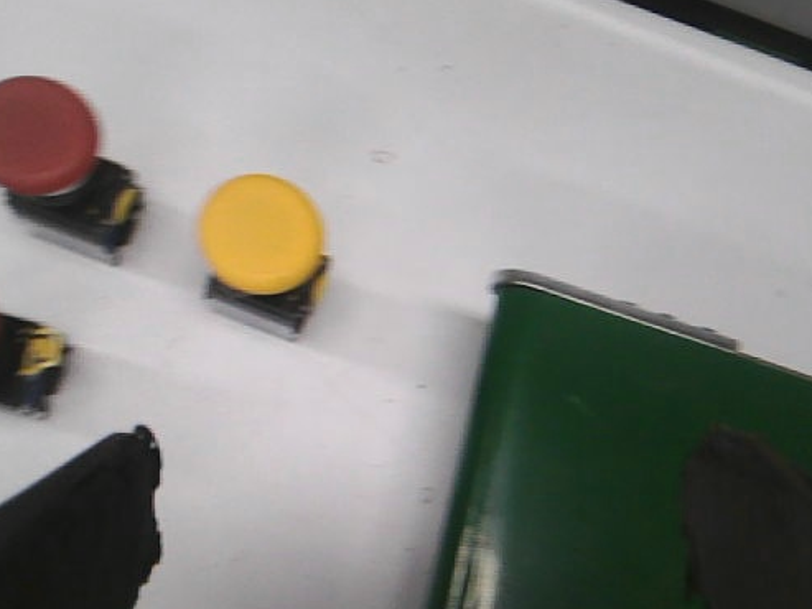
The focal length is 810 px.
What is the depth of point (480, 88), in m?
0.359
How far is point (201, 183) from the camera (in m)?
0.324
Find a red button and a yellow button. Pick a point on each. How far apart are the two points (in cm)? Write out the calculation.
Red button: at (30, 127), depth ≈ 24.3 cm
Yellow button: at (261, 226), depth ≈ 24.7 cm
Offset in the image plane ≈ 7.3 cm
Depth offset = 24.7 − 24.3 = 0.4 cm
Straight-line distance = √(offset in the image plane² + depth offset²) = √(7.3² + 0.4²) = 7.3 cm
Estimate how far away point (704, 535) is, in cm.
11.3
